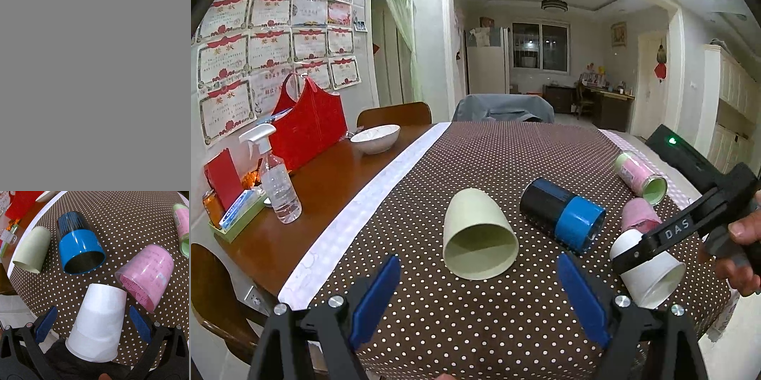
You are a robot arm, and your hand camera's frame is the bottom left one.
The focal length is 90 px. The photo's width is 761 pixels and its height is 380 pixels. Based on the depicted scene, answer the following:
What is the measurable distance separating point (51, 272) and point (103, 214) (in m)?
0.19

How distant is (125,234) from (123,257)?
0.168 feet

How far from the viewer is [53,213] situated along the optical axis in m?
0.23

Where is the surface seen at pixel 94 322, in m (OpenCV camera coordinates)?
(0.000, 0.039, 0.087)

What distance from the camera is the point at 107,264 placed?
0.15 metres

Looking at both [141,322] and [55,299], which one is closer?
[141,322]

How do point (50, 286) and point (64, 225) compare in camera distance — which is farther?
point (50, 286)

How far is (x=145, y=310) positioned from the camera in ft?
0.41

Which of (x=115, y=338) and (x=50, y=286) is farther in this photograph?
(x=50, y=286)

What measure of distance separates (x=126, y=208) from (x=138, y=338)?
0.949ft

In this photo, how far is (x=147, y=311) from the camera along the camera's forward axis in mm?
125

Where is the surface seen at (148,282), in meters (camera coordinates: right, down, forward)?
(0.057, -0.003, 0.083)

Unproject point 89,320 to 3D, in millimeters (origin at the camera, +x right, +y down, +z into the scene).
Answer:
(-5, 36, 90)

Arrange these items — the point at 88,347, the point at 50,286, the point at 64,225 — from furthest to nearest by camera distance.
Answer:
1. the point at 50,286
2. the point at 64,225
3. the point at 88,347

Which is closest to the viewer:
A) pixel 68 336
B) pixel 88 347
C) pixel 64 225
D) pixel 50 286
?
pixel 88 347

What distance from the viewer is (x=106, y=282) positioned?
15.0 cm

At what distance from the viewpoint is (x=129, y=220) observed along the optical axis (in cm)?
15.1

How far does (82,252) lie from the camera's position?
0.10 meters

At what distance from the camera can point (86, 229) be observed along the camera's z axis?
0.373 feet

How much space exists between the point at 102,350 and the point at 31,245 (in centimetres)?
20.9

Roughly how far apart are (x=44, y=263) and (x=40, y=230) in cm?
8.5

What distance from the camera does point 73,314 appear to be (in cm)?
15.7
